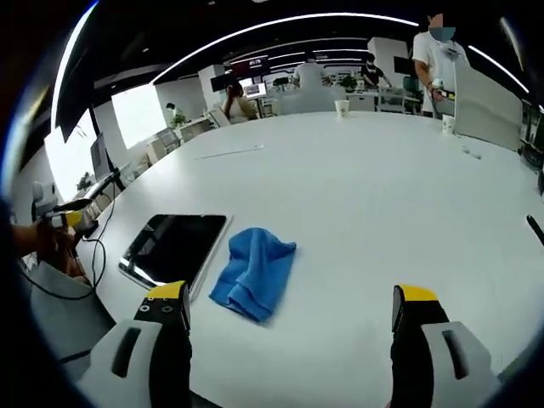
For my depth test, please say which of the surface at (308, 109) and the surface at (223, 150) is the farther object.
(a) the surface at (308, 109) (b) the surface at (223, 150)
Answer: a
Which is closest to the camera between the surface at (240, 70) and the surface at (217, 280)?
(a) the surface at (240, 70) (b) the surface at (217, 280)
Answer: b
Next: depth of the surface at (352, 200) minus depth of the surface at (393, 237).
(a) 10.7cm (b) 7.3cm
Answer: b
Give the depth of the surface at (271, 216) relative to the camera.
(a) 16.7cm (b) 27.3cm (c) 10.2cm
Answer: b
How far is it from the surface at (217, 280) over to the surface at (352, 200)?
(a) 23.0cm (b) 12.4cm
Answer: a
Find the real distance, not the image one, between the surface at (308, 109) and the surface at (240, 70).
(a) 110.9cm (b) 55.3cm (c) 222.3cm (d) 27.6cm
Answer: c
